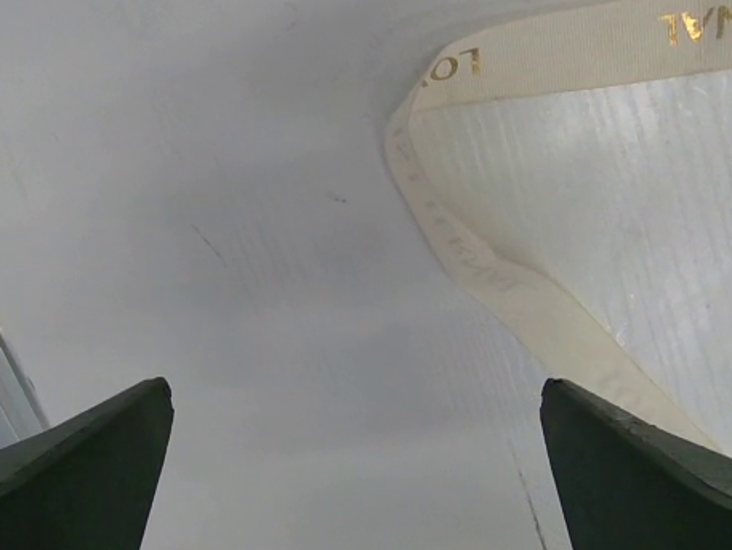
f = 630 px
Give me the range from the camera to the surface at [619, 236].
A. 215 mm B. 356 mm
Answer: A
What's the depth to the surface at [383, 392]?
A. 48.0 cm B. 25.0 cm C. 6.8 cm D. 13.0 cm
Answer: B
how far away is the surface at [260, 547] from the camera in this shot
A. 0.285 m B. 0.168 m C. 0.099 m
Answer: A
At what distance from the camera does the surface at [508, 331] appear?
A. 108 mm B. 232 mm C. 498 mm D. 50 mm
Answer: B
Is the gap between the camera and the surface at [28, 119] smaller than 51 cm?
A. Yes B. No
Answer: A
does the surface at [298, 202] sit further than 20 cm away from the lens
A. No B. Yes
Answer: B
